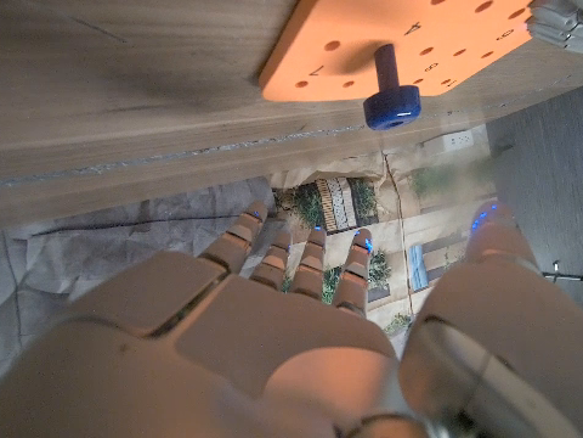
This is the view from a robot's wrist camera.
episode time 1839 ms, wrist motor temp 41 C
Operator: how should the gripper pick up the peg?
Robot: pinch its wide head, pull straight out
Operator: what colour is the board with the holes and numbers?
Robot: orange
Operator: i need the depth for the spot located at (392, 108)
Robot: The distance from the camera to the spot located at (392, 108) is 15.8 centimeters.
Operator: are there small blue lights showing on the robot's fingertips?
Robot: yes
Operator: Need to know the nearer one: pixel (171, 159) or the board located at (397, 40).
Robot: Comparing how far pixel (171, 159) and the board located at (397, 40) are from the camera, the nearer is the board located at (397, 40).
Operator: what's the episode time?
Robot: 1839 ms
